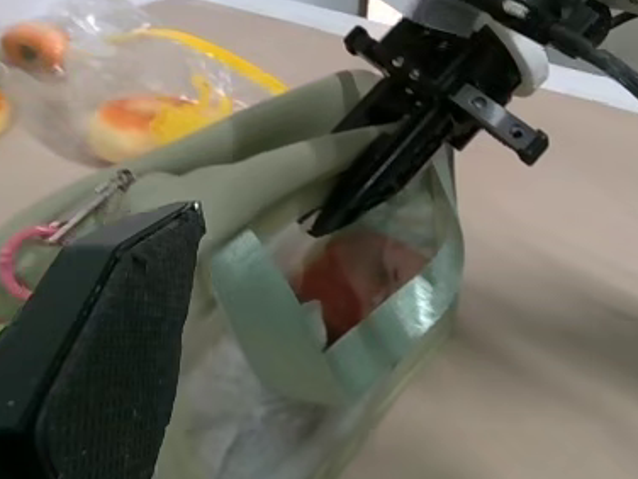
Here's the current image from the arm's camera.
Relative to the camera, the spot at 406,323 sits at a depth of 27.9 centimetres.
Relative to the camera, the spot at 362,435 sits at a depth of 32.1 centimetres.
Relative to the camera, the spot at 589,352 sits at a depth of 37.7 centimetres.
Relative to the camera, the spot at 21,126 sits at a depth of 58.3 centimetres.
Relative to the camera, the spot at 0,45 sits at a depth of 67.2 centimetres.
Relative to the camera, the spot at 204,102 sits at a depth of 52.2 centimetres.
